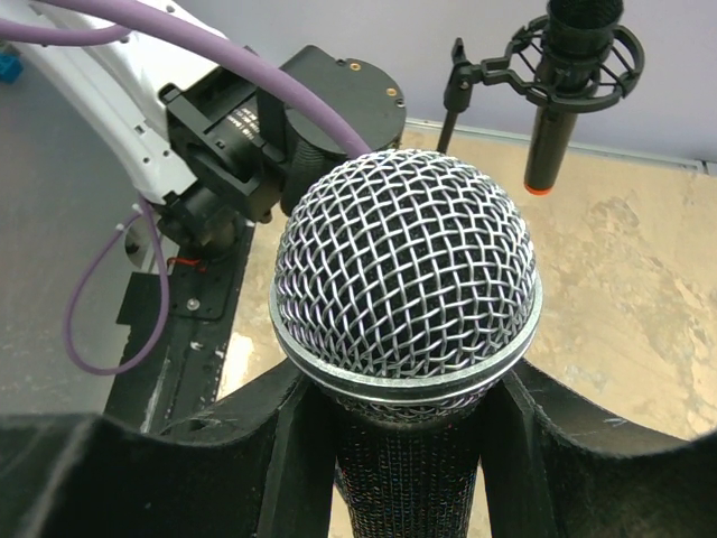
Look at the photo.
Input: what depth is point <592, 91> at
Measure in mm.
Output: 353 mm.
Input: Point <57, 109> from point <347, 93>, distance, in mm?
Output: 650 mm.
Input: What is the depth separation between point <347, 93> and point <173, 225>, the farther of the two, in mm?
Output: 288 mm.
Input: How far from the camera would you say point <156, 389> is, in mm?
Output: 560 mm.
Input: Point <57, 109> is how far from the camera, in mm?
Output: 717 mm.
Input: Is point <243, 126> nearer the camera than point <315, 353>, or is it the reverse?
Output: Point <315, 353>.
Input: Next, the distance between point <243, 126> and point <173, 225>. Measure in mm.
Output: 258 mm.
